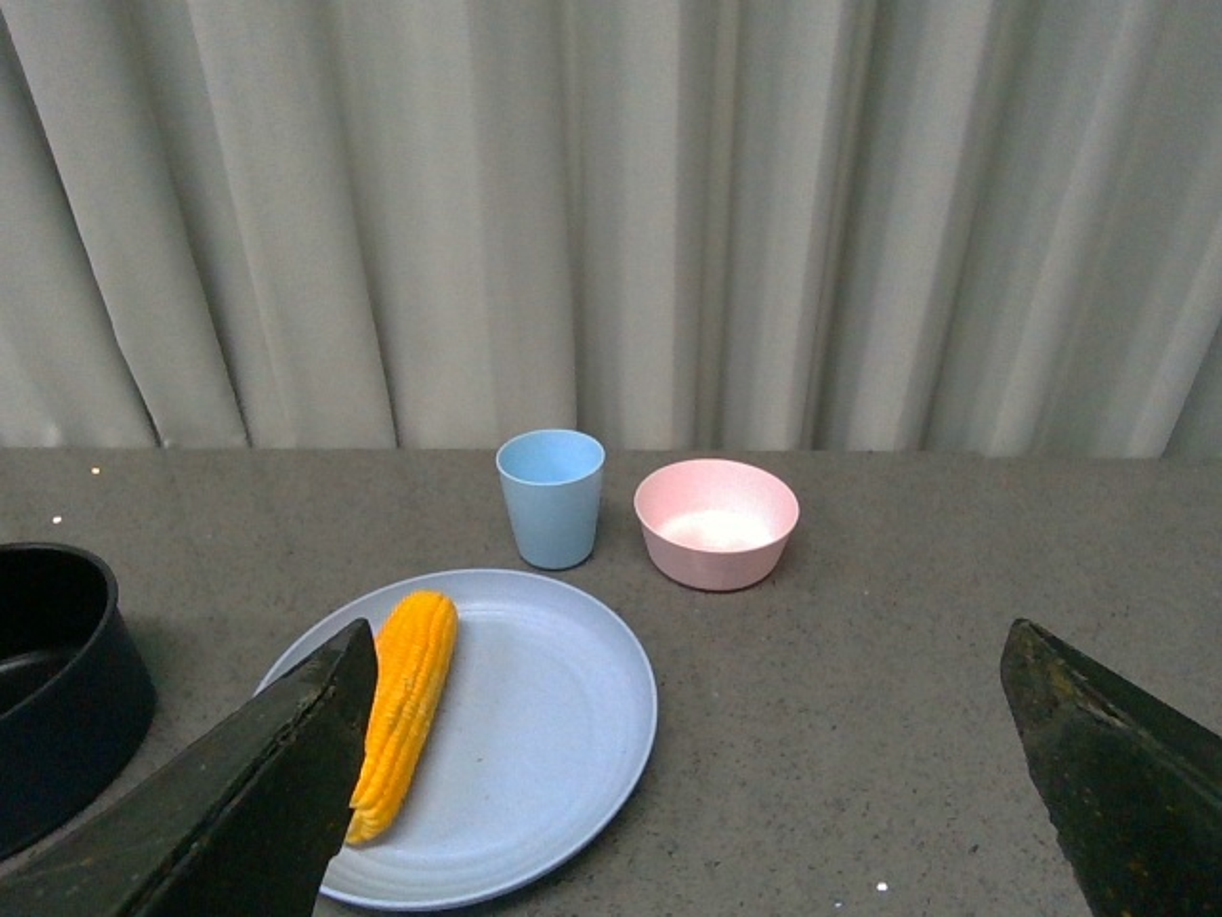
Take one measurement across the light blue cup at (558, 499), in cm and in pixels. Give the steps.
True size ~ 6.5 cm
Edge pixels: (505, 499), (598, 499)
Size in the image = 598 - 505 = 93 px
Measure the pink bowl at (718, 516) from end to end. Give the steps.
True size ~ 11.3 cm
Edge pixels: (642, 524), (795, 524)
Size in the image = 795 - 642 = 153 px
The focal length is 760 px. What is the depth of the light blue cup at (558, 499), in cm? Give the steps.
Distance from the camera = focal length * true size / size in the image = 760 * 6.5 / 93 = 53.1 cm
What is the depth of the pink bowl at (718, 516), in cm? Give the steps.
Distance from the camera = focal length * true size / size in the image = 760 * 11.3 / 153 = 56.1 cm
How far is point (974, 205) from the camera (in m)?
0.617
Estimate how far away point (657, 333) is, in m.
0.659
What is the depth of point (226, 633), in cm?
50.5
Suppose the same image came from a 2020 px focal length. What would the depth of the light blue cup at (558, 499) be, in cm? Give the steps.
Distance from the camera = focal length * true size / size in the image = 2020 * 6.5 / 93 = 141.2 cm
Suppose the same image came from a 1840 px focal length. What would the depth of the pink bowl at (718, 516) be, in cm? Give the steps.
Distance from the camera = focal length * true size / size in the image = 1840 * 11.3 / 153 = 135.9 cm
